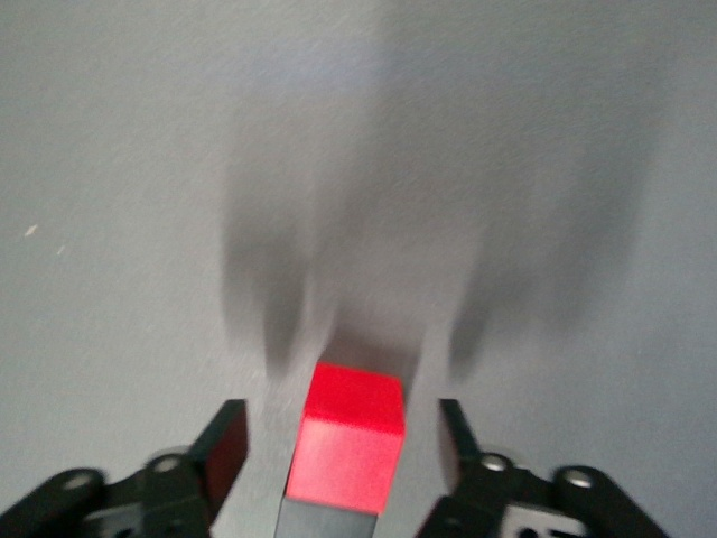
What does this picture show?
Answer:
A red block on top of a grey block sits between the two black fingers of a gripper, above a plain grey surface with soft shadows.
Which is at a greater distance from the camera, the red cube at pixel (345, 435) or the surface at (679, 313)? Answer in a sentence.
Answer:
Of the red cube at pixel (345, 435) and the surface at (679, 313), the more remote from the camera is the surface at (679, 313).
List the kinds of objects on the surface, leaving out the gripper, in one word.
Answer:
Blocks
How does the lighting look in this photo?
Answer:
The light is fairly dim and casts soft, blurry shadows on the grey surface.
